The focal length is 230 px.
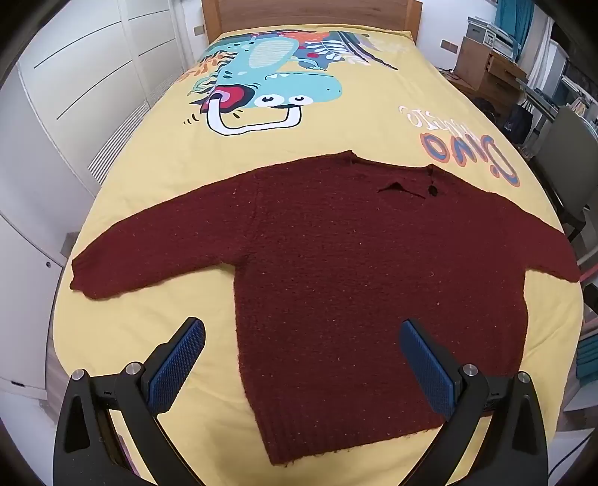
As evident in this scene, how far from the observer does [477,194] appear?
1.170 feet

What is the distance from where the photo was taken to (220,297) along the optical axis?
300mm

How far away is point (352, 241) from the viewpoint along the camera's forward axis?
0.323 meters

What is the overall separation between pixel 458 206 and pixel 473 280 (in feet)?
0.474

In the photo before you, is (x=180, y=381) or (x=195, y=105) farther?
(x=195, y=105)

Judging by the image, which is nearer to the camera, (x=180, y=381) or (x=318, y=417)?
(x=180, y=381)

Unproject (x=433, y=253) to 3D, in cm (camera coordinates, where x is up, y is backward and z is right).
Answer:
(-0.1, -31.2, 20.7)

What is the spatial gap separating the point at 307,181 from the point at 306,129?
180mm

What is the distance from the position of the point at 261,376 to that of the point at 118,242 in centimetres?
35.8

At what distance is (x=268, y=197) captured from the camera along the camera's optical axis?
0.359 m

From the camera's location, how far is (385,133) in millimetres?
457

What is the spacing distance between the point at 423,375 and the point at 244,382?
23.7 cm

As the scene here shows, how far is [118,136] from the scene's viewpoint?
772 millimetres

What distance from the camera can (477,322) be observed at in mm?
260

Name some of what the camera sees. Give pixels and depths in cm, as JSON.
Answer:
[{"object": "maroon sweater", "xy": [336, 269], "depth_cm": 30.6}, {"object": "yellow bed cover", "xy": [373, 123], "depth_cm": 47.7}]

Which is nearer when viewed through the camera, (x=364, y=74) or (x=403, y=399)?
(x=403, y=399)

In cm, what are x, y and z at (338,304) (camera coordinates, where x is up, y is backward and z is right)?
(-6.7, -28.6, 5.0)

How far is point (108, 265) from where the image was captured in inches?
12.62
